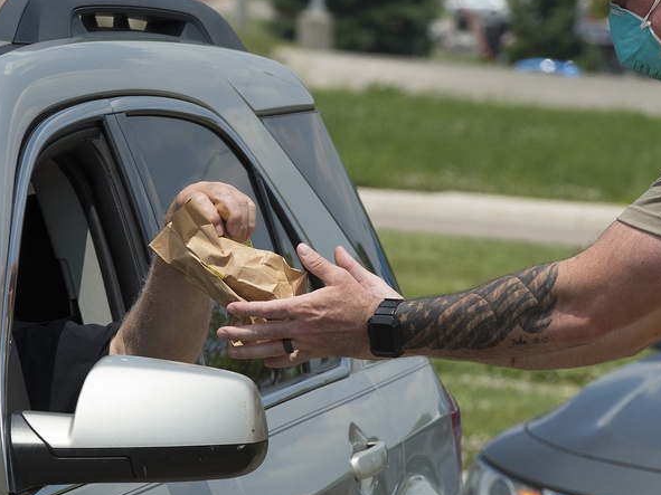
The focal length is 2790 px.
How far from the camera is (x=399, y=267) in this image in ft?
78.0

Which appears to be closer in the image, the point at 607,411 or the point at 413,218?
the point at 607,411

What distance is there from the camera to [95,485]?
406 cm

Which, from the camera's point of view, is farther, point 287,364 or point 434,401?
point 434,401

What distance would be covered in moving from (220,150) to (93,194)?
41cm

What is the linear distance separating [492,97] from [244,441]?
1918 inches

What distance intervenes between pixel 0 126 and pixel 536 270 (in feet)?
4.29

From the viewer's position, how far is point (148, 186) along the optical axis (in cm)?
508

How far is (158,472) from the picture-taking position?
366cm

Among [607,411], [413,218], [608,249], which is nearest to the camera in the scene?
[608,249]

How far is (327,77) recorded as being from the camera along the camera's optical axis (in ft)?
185

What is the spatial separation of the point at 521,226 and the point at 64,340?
29.5 meters

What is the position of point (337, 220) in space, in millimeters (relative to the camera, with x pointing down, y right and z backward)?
(-58, 14, -5984)

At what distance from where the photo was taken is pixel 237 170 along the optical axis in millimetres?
5541

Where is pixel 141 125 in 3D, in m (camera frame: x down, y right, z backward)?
(-0.22, -0.34, -5.07)

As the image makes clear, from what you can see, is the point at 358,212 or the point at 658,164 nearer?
the point at 358,212

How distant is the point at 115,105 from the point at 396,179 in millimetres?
33391

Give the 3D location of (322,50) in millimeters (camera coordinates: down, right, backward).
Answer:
(-4752, -188, -67405)

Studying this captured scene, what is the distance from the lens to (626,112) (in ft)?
159

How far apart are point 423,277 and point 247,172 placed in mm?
17421

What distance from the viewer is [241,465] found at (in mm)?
3799

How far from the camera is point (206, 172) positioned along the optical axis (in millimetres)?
5362

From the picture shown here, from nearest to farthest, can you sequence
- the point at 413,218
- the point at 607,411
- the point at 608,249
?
the point at 608,249
the point at 607,411
the point at 413,218
